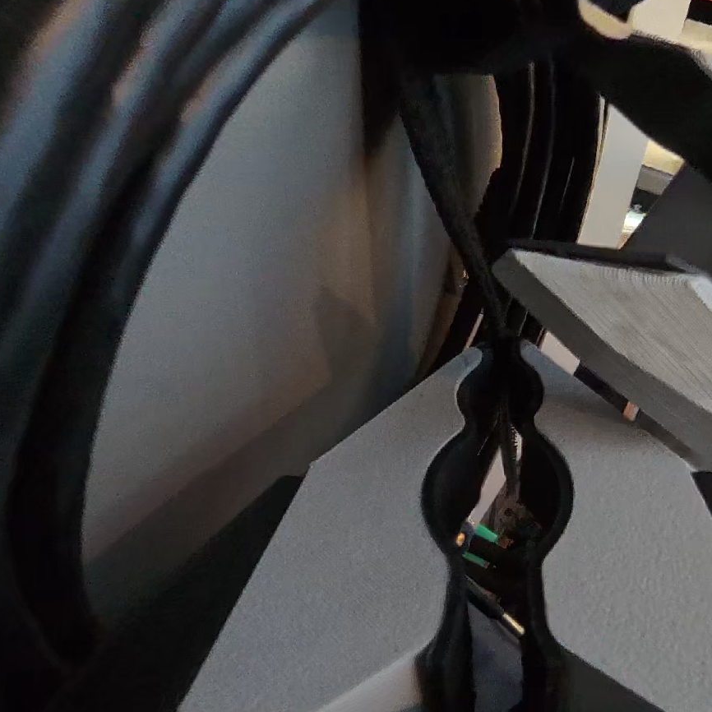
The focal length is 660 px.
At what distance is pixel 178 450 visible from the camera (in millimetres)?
112

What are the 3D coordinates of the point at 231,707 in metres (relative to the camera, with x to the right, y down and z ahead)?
(-0.011, 0.035, 0.068)

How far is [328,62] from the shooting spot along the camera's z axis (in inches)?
4.23

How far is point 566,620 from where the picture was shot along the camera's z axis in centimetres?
6.8

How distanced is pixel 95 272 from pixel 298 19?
0.031 meters

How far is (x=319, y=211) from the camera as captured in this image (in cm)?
12.0

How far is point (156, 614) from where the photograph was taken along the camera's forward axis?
81mm

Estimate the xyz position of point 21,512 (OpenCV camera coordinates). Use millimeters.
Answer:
(-28, 15, 67)

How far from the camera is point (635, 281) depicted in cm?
8.7

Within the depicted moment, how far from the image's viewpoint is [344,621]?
0.074m

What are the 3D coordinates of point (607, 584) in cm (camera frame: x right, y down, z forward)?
(3.0, 2.7, 7.1)

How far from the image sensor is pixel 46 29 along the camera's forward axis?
4.7cm

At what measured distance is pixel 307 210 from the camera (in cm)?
11.6
